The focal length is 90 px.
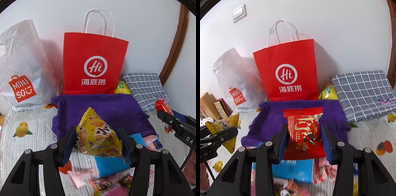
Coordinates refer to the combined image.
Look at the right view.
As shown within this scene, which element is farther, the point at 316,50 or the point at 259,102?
the point at 259,102

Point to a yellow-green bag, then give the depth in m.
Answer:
(327, 91), 0.384 m

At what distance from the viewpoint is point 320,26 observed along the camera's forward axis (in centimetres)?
29.5

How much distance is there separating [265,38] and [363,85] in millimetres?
500

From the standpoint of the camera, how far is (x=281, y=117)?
374 millimetres

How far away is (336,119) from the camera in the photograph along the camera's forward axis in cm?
29.9

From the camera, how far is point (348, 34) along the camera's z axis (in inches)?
11.60

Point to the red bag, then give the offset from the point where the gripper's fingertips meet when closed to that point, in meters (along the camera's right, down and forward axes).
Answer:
(287, 72), offset (-0.048, -0.136, 0.205)

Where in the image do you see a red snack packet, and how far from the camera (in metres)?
(303,128), 0.100 metres

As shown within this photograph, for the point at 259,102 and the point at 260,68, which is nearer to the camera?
the point at 260,68

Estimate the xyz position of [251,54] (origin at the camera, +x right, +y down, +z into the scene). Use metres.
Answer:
(-0.238, -0.220, 0.396)

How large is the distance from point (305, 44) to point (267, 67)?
0.530 ft

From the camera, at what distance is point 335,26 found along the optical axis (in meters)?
0.285

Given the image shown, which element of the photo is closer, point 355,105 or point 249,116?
point 355,105

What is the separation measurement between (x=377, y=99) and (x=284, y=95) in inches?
16.62

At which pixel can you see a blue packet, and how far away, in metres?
[294, 168], 0.159 metres

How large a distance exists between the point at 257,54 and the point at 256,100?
0.694 ft

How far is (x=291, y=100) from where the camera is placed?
16.09 inches

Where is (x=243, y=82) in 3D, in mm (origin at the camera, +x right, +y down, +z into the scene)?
(-234, -67, 342)

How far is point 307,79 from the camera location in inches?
13.50

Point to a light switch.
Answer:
[238,13]

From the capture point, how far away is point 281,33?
329 millimetres

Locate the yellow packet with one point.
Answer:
[223,123]
